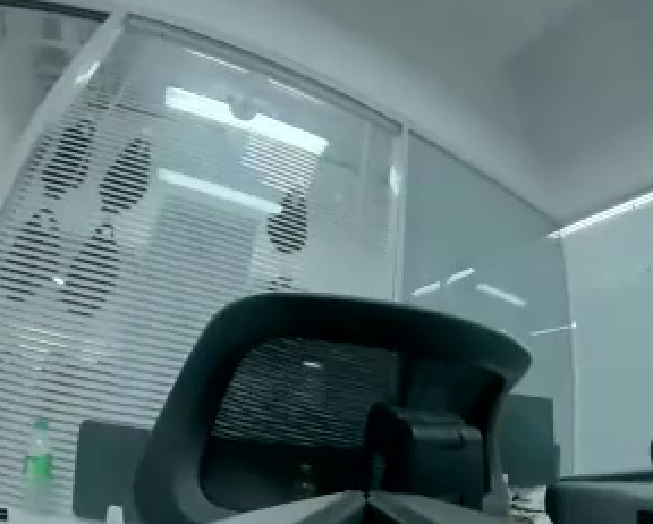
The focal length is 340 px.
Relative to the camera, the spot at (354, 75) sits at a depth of 155.2 cm.
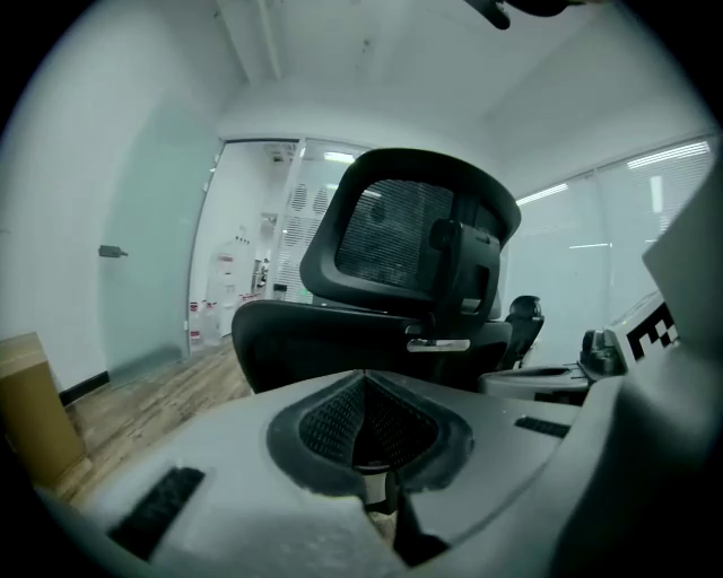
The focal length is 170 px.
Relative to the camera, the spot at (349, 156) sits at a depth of 143.6 cm.
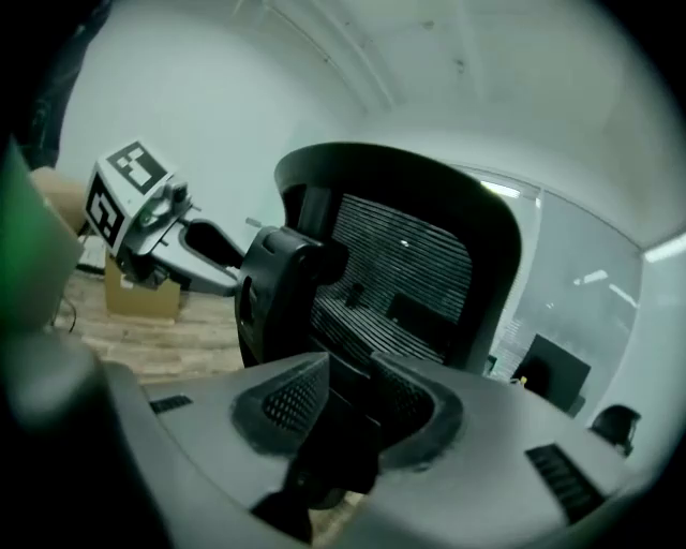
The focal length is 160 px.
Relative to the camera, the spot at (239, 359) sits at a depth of 108.2 cm.
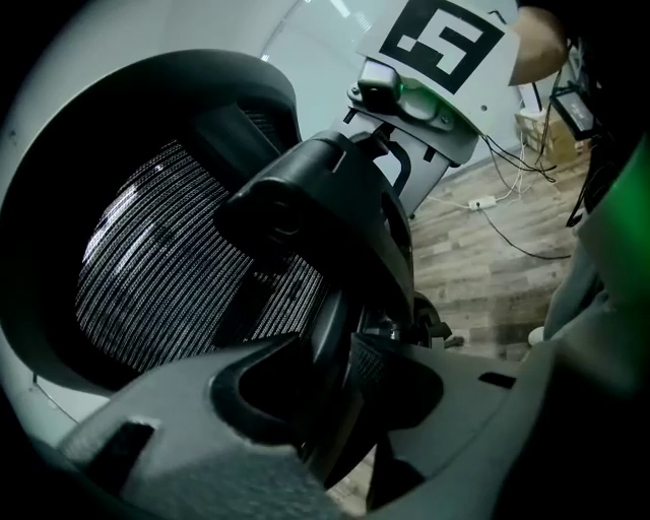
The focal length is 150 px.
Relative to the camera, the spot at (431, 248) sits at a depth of 118.7 cm.
